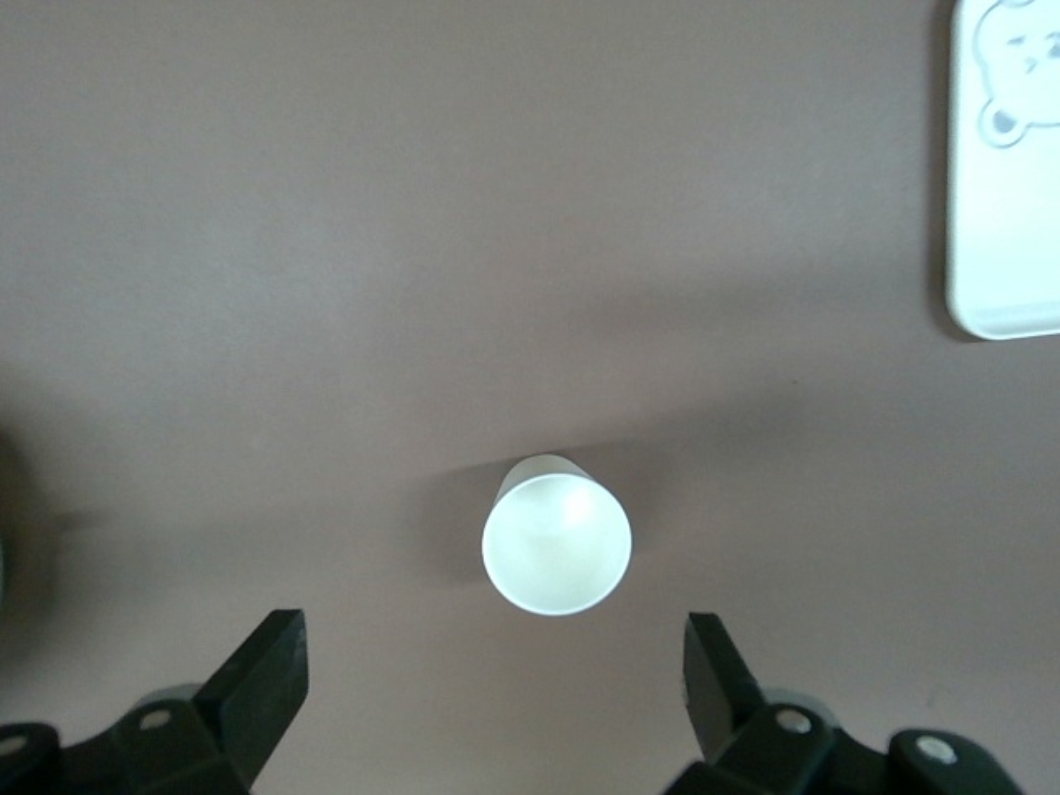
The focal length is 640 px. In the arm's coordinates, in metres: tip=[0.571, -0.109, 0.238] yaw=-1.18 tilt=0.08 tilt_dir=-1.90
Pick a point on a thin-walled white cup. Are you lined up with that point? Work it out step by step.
Thin-walled white cup: pixel (557, 539)
Where the gripper would land: (496, 450)
Offset right in the picture ≈ 0.037 m
Offset up in the picture ≈ -0.057 m
Picture right, in the arm's axes = (cos(yaw), sin(yaw)) = (cos(-1.18), sin(-1.18)) = (0.381, -0.925)
Picture up, in the arm's axes = (-sin(yaw), cos(yaw)) = (0.925, 0.381)
Move = offset right * picture right + offset up * picture up = 0.037 * (0.381, -0.925) + (-0.057) * (0.925, 0.381) = (-0.039, -0.056) m
New position = tip + move = (0.571, -0.109) + (-0.039, -0.056) = (0.532, -0.165) m
Distance to move = sqrt((-0.039)^2 + (-0.056)^2) = 0.068 m
Lined up (within 0.02 m)? 0.068 >= 0.02, so no
